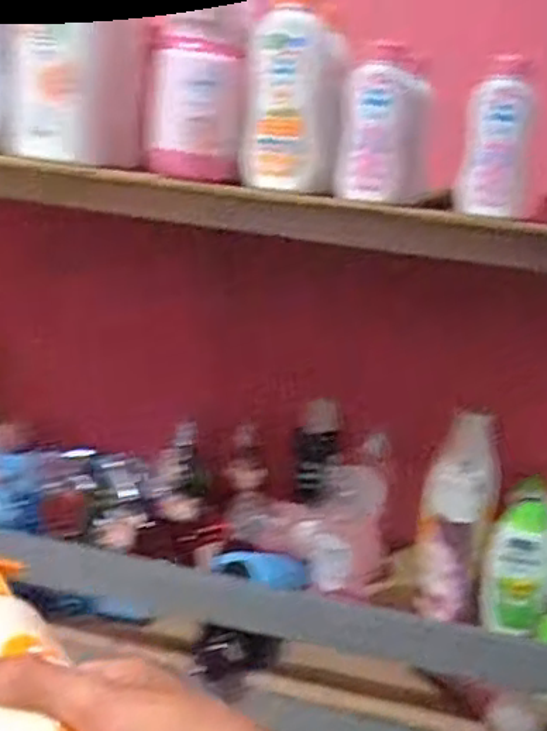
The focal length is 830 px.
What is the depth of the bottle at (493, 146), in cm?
65.8
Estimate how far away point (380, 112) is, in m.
0.643
